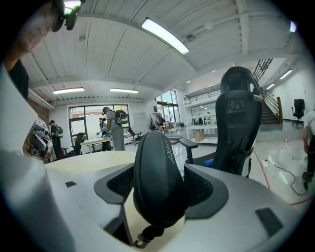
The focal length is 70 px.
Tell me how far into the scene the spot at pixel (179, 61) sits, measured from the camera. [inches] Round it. 74
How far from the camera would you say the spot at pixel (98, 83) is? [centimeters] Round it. 193
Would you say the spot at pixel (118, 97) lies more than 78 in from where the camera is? yes
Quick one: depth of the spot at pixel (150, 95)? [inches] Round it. 175
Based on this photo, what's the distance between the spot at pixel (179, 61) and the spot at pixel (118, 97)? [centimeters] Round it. 366
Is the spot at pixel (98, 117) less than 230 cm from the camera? no
